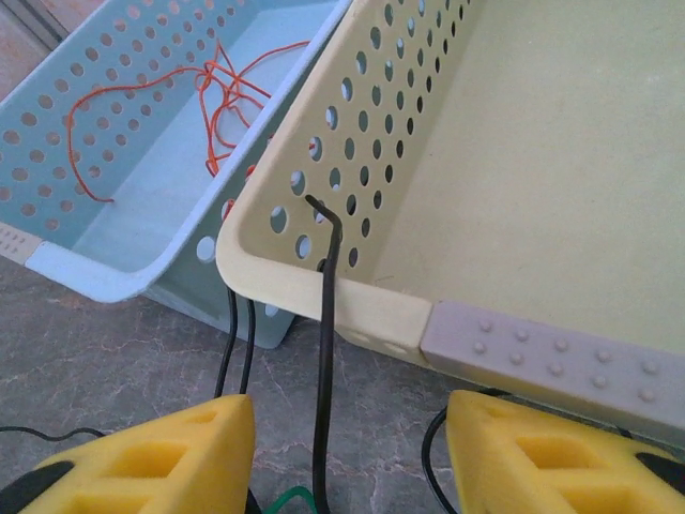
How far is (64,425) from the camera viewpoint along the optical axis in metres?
0.210

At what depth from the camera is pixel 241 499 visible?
0.085 m

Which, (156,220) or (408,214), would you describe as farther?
(156,220)

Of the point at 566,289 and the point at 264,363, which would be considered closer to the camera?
the point at 566,289

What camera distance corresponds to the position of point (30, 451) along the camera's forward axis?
0.209m

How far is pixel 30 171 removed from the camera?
0.837 ft

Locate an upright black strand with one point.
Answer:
(324, 354)

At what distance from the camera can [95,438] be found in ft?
0.652

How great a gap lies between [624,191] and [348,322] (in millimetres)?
142

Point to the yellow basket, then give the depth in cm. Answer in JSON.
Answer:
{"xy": [396, 321], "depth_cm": 8.5}

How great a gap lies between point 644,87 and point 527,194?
7.7 cm

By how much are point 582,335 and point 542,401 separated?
1.8 cm

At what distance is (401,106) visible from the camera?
195mm

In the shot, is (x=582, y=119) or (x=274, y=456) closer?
(x=274, y=456)

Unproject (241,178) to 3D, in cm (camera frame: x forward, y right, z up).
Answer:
(13.4, -3.4, 2.4)

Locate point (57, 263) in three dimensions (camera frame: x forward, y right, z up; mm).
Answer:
(137, -96, -3)

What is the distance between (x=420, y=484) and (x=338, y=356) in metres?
0.058

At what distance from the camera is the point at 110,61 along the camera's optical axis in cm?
28.1

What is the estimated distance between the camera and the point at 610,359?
6.8cm
